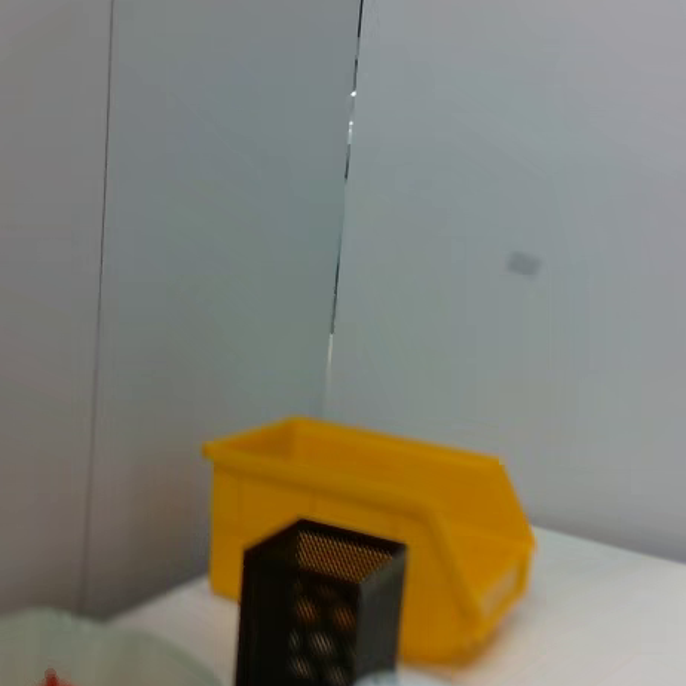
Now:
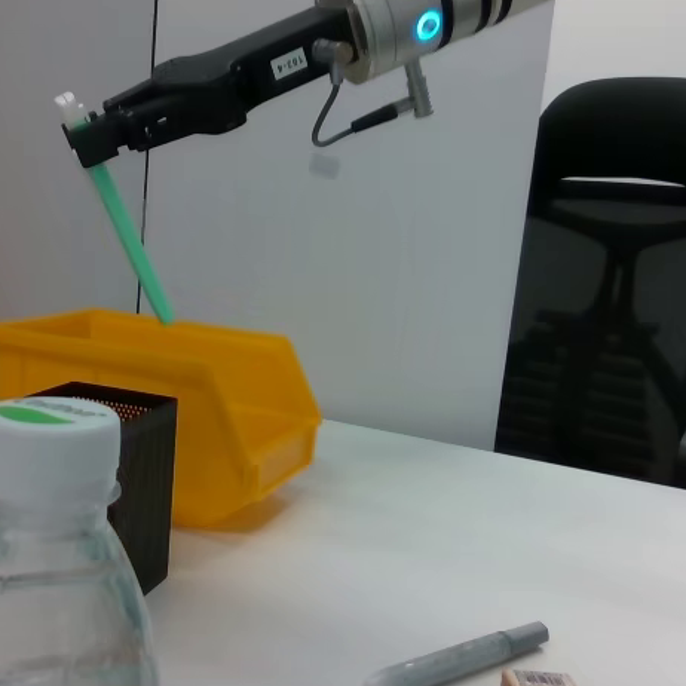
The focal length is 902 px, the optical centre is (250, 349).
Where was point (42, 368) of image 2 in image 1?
[259, 489]
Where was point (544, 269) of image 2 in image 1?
out of view
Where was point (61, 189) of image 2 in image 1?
[265, 294]
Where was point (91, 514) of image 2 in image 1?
out of view
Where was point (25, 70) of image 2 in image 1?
[239, 187]
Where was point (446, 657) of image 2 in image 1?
out of view
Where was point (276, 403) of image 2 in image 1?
[489, 525]
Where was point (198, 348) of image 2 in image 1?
[405, 463]
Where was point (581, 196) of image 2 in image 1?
out of view
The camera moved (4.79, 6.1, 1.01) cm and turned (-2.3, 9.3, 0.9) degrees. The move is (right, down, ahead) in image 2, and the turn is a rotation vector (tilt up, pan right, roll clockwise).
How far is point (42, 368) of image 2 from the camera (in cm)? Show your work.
In image 1: (259, 489)
Lens distortion: small
Without the rotation = (259, 489) rotated by (2.3, -9.3, -0.9) degrees = (114, 454)
Parallax in y = 454 - 368 = 86 px
Pixels from centre = 454 - 349 = 105 px
Depth = (focal length * move down - pixels from centre * move ahead) / parallax = (902 * 6.1 - 105 * 1.01) / 86 = (5502.2 - 106.05) / 86 = 5396.15 / 86 = 62.7 cm
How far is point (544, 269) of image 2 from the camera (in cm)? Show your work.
In image 1: out of view, so can't triangulate
Estimated depth ~ 181.3 cm
